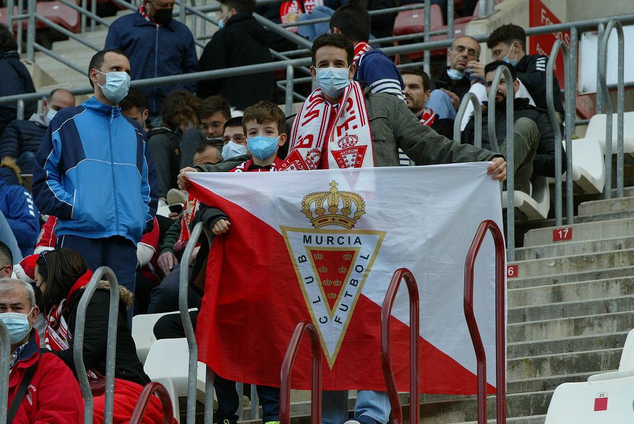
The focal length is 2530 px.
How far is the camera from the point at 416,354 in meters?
11.2

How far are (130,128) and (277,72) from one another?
1243 centimetres

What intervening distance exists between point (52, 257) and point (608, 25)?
640 centimetres

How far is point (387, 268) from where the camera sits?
12531mm

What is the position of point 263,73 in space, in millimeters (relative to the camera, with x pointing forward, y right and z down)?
(22641, -480, -1237)

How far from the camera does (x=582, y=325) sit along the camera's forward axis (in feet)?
47.7

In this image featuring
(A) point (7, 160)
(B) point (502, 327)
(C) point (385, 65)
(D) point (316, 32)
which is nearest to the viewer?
(B) point (502, 327)

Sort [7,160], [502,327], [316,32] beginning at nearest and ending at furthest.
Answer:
[502,327]
[7,160]
[316,32]

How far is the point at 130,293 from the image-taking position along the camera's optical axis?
1384 centimetres

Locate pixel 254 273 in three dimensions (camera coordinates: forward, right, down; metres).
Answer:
(12.73, -0.31, 0.31)

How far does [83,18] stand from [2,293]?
809 inches

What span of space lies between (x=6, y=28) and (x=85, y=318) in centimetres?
1227

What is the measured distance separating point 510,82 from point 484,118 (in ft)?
3.43

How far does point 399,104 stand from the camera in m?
13.2

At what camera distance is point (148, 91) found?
2380 cm

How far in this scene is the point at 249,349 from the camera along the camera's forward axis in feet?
41.6

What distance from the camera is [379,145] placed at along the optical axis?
13.1 meters

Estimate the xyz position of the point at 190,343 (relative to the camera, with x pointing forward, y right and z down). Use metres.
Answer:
(12.22, -0.61, 0.64)

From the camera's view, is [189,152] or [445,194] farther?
[189,152]

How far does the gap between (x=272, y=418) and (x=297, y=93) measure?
13408 millimetres

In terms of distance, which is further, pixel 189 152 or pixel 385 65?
pixel 189 152

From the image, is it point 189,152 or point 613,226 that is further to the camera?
point 189,152

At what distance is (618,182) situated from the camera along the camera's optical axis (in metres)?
18.7
